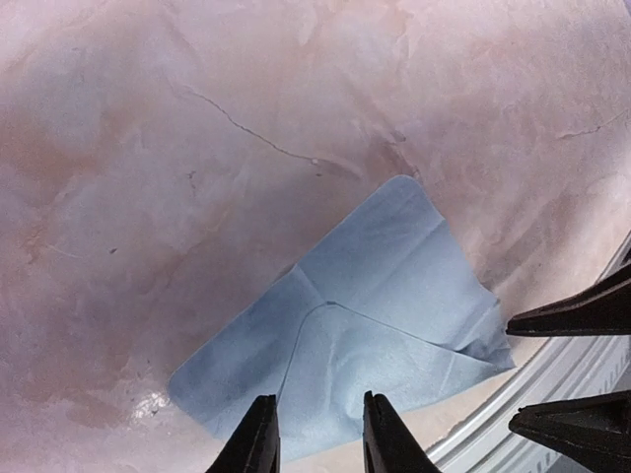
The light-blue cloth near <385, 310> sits 5.9cm from the gripper's fingertips.
